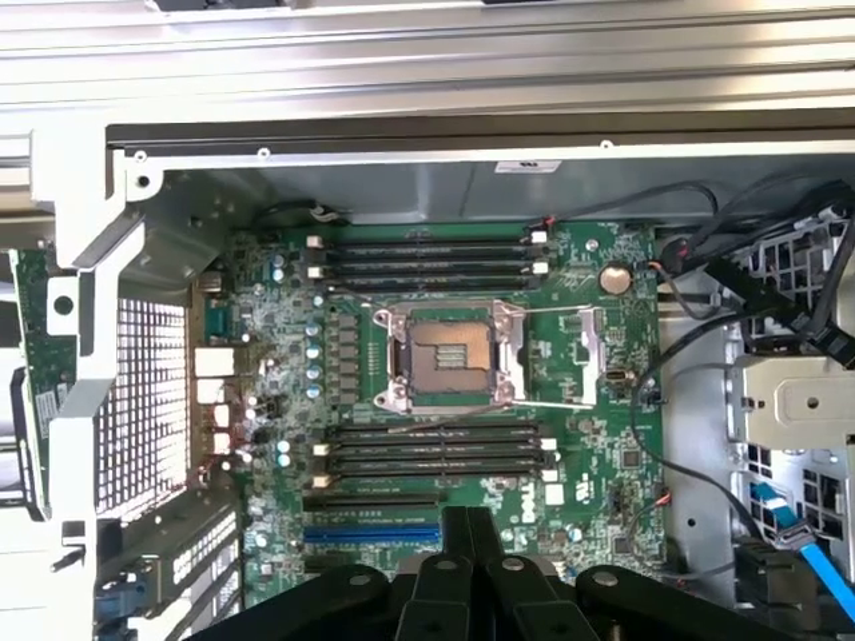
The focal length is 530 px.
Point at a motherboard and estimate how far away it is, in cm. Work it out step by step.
Location: (417, 370)
Endpoints: (207, 421), (630, 387)
Apparent size = sqrt((630 - 207)**2 + (421 - 387)**2) = 424 px
Physical size ~ 28.2 cm
Depth = focal length * physical size / apparent size = 530 * 28.2 / 424 = 35.2 cm
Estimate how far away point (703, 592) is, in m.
0.357
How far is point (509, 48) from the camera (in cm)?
37.8
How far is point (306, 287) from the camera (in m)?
0.360
